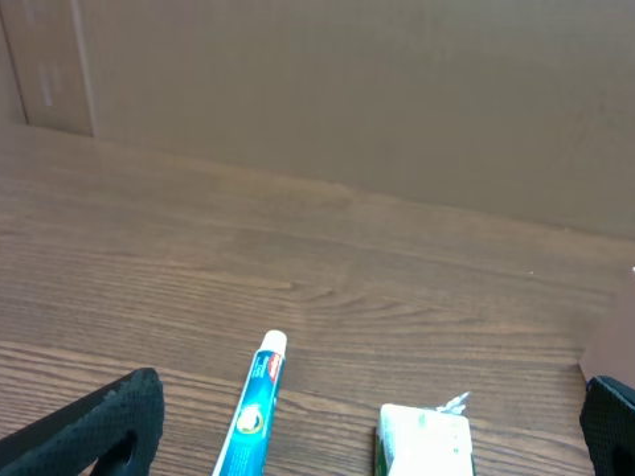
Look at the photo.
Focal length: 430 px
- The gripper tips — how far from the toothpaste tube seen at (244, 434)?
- 0.186 meters
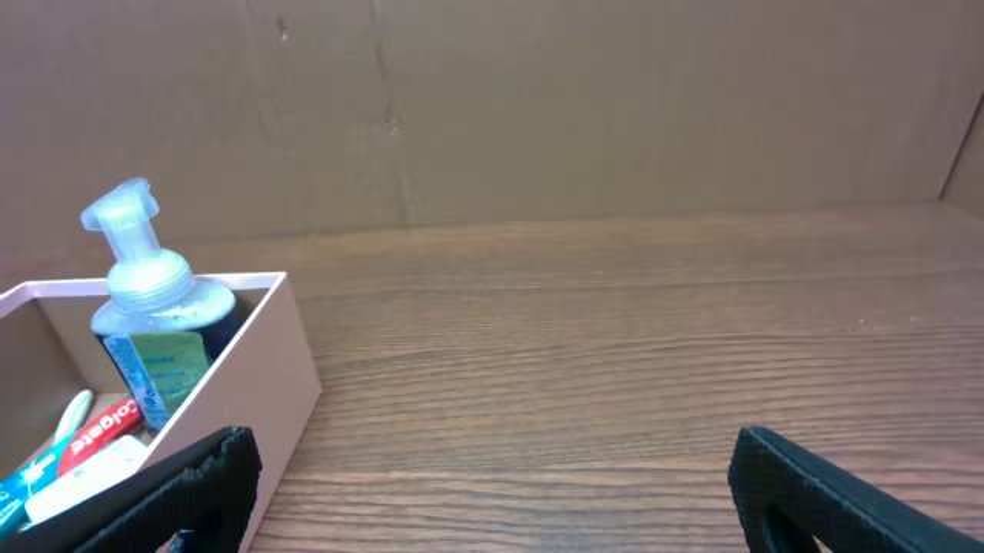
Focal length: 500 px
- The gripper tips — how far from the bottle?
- 0.269 meters
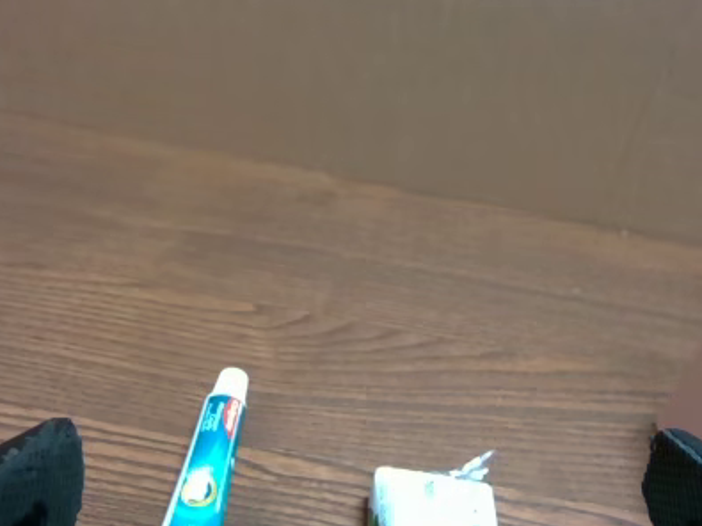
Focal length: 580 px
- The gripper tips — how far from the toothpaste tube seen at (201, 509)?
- 0.184 meters
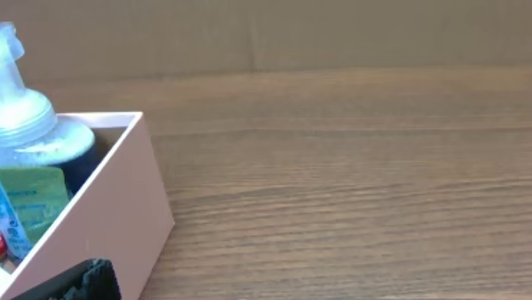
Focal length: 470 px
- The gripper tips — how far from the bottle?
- 0.269 meters
